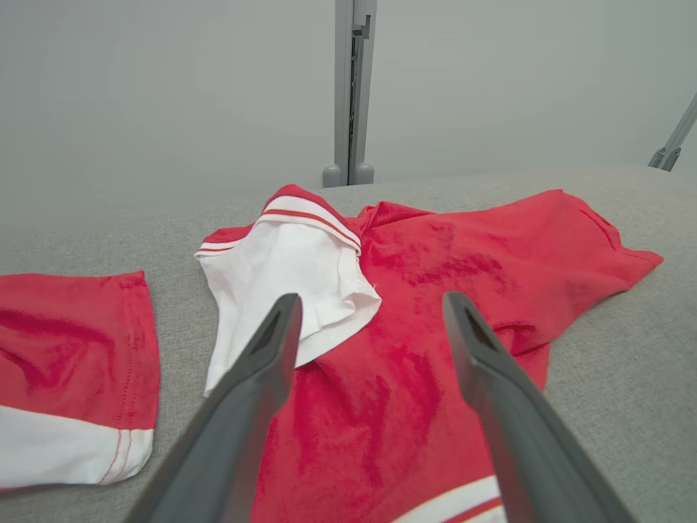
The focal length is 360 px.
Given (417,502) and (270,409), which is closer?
(270,409)

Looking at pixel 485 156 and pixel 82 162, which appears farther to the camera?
pixel 485 156

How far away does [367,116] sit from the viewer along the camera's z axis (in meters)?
0.704

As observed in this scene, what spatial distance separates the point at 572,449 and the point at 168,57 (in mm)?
689

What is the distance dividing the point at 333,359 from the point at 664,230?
0.419m

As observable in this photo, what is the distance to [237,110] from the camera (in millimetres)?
638

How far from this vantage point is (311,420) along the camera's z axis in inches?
7.54

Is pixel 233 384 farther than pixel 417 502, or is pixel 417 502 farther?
pixel 417 502

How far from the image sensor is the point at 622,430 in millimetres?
192

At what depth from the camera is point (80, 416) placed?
180 millimetres

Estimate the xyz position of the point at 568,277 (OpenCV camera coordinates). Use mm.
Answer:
(163, 11, 250)

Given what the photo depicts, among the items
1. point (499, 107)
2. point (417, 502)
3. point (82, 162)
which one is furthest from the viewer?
point (499, 107)

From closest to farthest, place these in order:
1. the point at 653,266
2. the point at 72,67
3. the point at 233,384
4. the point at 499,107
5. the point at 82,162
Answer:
1. the point at 233,384
2. the point at 653,266
3. the point at 72,67
4. the point at 82,162
5. the point at 499,107

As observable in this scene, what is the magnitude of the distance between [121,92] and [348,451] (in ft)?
2.104

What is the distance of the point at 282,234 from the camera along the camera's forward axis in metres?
0.237

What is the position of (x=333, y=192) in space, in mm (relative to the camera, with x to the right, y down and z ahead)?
(-18, -82, 431)

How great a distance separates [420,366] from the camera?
20.9 cm

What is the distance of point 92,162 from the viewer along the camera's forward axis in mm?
630

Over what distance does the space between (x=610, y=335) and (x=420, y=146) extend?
0.613 m

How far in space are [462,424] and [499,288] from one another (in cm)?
9.8

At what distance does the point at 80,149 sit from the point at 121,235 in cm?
38.3

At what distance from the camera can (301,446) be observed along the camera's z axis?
17.6 centimetres

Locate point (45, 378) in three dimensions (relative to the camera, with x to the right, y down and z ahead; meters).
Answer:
(-0.163, 0.063, 0.197)
